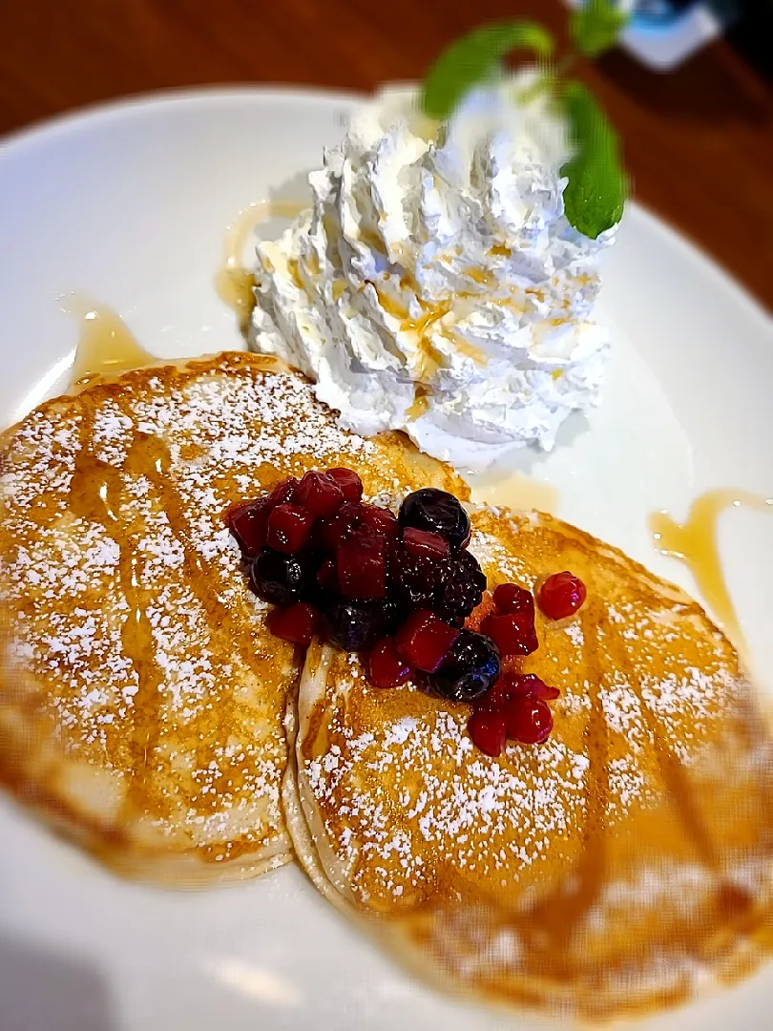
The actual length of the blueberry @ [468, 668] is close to 1.3 cm.
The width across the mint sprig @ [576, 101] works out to 3.9 cm.
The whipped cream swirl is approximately 7.0 cm in width.
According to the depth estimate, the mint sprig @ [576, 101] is 20.3 cm from the camera.
